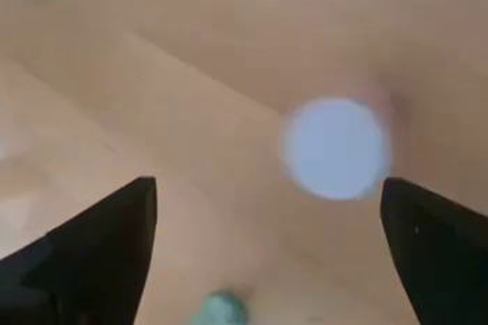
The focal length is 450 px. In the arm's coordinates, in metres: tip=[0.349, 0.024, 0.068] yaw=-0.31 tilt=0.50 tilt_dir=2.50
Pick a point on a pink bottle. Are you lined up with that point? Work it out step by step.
Pink bottle: pixel (336, 147)
Spot straight below the gripper: (301, 179)
Error right in the image ~ 0.009 m
Error up in the image ~ 0.009 m
Image right, in the arm's axes = (cos(yaw), sin(yaw)) = (cos(-0.31), sin(-0.31)) = (0.952, -0.305)
Image up, in the arm's axes = (-sin(yaw), cos(yaw)) = (0.305, 0.952)
Move = error right * image right + error up * image up = 0.009 * (0.952, -0.305) + 0.009 * (0.305, 0.952) = (0.011, 0.006) m
Target = tip + move = (0.349, 0.024) + (0.011, 0.006) = (0.360, 0.030) m
Distance to move = sqrt(0.011**2 + 0.006**2) = 0.013 m
Lined up (within 0.02 m)? 0.013 < 0.02, so yes
